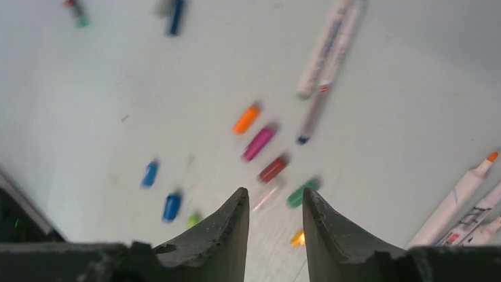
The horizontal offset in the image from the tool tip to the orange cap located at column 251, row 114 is 0.024 m left.
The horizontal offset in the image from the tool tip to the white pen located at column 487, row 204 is 0.155 m right.
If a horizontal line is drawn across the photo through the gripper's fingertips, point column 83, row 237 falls below it.
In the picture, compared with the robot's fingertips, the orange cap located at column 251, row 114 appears higher.
